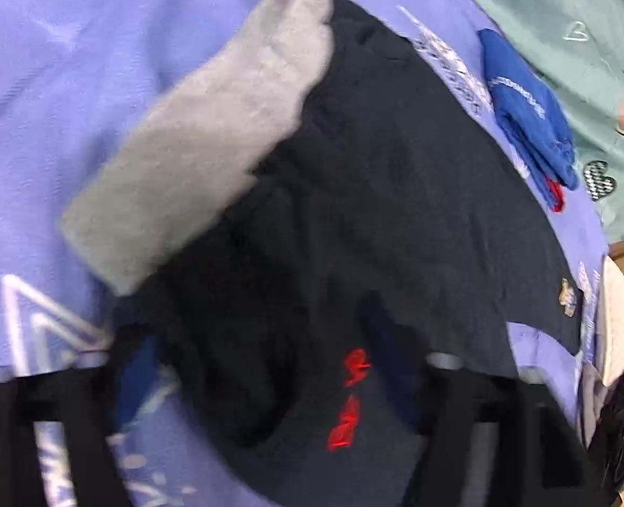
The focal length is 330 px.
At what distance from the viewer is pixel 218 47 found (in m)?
0.144

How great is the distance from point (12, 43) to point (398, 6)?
30.6cm

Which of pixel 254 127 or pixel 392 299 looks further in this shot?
pixel 392 299

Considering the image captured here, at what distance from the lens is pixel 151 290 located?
0.110 m

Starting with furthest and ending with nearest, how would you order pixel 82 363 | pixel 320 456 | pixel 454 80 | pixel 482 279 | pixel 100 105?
pixel 454 80 > pixel 482 279 > pixel 320 456 > pixel 100 105 > pixel 82 363

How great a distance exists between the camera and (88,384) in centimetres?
6.1

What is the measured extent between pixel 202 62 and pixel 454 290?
198 millimetres

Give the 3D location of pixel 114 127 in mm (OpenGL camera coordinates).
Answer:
(-80, 50, -109)

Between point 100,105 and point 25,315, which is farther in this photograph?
point 100,105

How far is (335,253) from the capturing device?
152mm

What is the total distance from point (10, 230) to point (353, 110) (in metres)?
0.176

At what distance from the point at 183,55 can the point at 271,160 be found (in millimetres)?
71

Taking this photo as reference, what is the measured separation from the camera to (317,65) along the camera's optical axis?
0.505 ft

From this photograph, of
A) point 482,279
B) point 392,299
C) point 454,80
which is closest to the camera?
point 392,299

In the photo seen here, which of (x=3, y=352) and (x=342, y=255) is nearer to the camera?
(x=3, y=352)

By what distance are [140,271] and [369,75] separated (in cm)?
16.8

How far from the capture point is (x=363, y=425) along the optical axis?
0.146 m

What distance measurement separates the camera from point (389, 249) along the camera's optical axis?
0.170 m

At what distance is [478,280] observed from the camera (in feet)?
0.711

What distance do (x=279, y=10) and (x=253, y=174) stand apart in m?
0.097

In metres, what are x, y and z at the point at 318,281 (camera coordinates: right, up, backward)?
(0.003, -0.012, -0.145)

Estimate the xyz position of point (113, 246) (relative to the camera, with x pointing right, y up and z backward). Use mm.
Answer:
(-72, 1, -105)

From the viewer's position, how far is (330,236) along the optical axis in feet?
0.497
